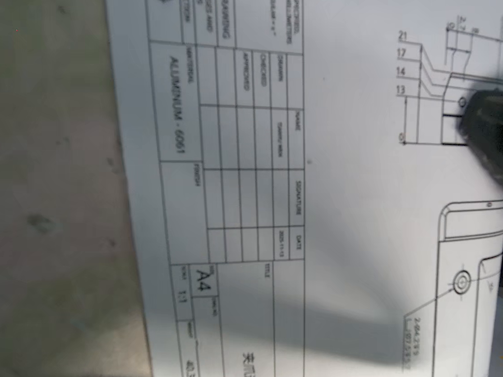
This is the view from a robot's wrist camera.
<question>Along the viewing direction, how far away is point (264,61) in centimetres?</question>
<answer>8.9 cm</answer>
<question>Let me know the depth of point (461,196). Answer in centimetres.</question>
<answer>9.4 cm</answer>
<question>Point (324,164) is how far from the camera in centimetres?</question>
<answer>9.1 cm</answer>
